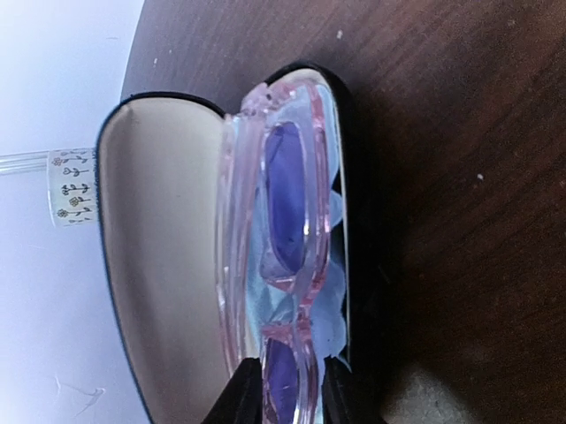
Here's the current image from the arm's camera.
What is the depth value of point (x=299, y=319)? 0.097 m
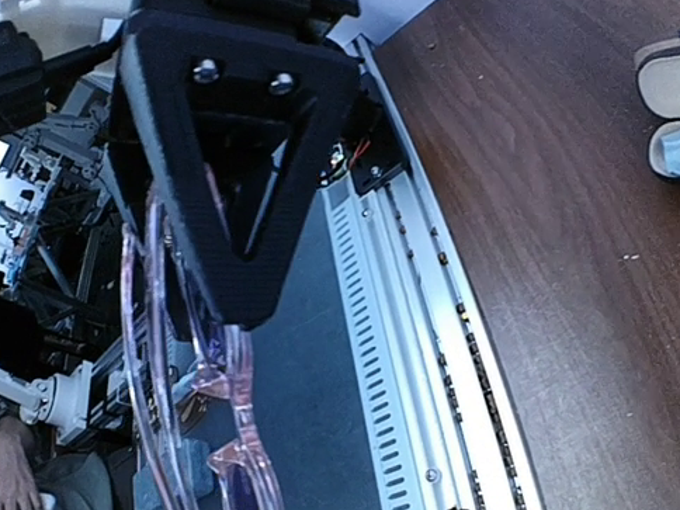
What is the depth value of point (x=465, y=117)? 0.460 m
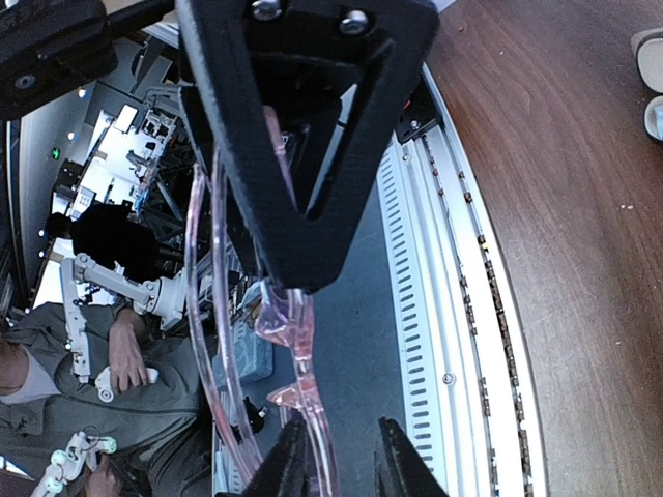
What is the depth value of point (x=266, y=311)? 0.093 m
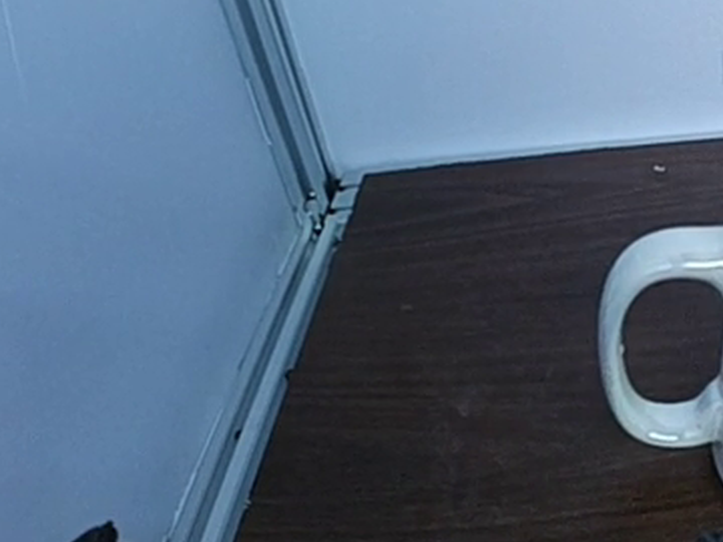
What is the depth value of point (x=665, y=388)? 0.268 m
